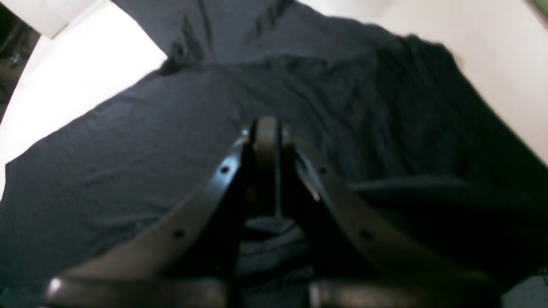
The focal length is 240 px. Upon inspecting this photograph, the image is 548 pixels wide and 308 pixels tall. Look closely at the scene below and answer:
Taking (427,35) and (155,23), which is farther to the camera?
(155,23)

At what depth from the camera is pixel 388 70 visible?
0.204 meters

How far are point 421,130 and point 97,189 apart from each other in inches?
14.28

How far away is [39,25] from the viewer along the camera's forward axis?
674mm

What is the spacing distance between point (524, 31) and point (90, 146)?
1.638ft

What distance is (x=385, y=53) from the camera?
21.2cm

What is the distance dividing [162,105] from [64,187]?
0.615ft

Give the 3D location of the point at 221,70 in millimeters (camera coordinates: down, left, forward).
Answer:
(-102, 63, 285)

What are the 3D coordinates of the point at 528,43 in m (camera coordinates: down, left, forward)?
(-0.082, -0.189, 0.170)

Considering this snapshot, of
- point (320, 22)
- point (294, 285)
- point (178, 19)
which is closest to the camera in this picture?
point (294, 285)

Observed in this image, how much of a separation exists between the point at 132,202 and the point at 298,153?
0.247 metres

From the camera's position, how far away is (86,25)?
0.601 meters

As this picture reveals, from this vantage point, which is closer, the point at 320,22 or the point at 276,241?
the point at 276,241

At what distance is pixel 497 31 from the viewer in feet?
0.600

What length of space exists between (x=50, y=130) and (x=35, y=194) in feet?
0.452

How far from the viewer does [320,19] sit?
0.264 meters

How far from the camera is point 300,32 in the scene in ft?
0.868

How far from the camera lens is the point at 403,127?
0.180 m

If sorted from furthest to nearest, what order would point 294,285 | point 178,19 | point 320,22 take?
point 178,19
point 320,22
point 294,285

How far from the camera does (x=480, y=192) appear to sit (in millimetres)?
142

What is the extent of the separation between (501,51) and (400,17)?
9.0cm

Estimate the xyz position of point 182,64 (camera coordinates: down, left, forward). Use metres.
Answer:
(-0.124, 0.126, 0.322)

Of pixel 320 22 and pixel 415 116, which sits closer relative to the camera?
pixel 415 116
